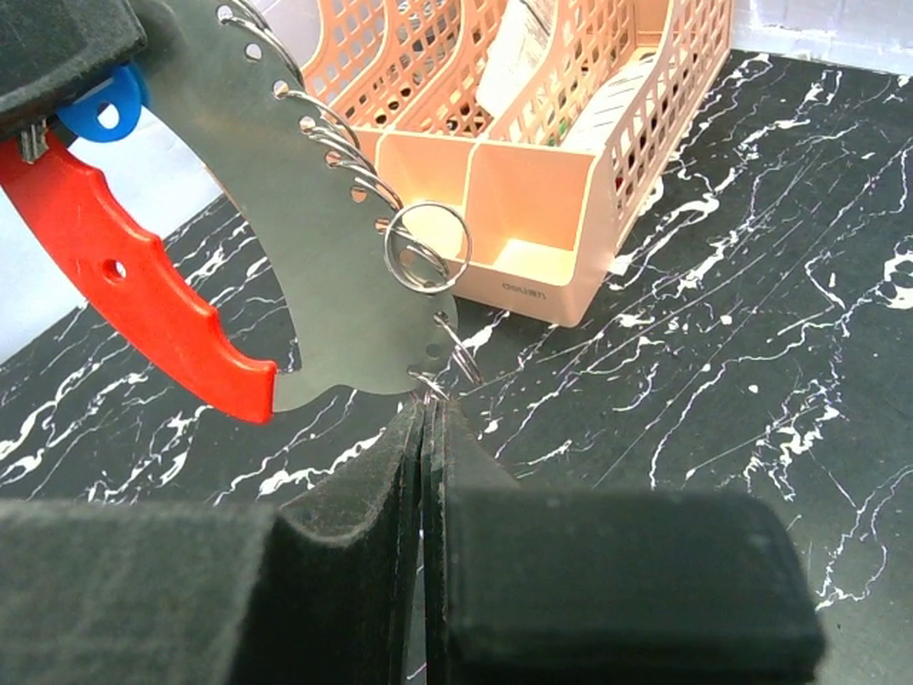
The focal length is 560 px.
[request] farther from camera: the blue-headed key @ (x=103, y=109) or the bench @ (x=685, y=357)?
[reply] bench
